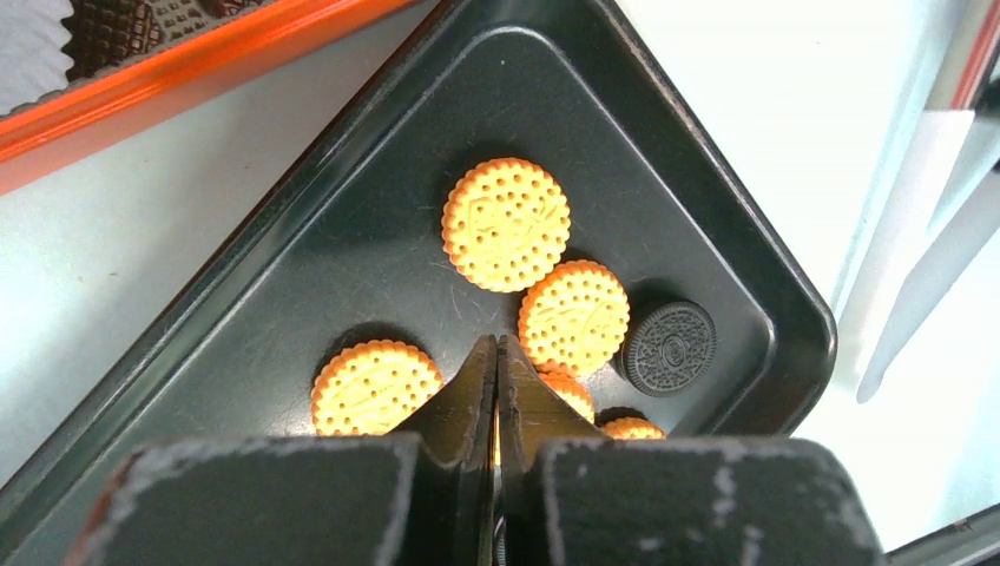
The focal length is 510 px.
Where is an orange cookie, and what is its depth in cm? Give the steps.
Pixel: (505, 221)
Edge pixels: (505, 158), (505, 291)
Size in the image = 291 − 158 = 133 px
Actual size ≈ 4.8 cm
Distance = focal length × actual size / size in the image = 510 × 4.8 / 133 = 18.4 cm
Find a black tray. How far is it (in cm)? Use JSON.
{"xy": [526, 79], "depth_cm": 18.2}
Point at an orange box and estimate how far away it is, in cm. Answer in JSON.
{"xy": [105, 111], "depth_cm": 10.6}
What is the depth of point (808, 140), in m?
0.231
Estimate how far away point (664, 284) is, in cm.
22.6
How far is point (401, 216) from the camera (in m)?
0.181
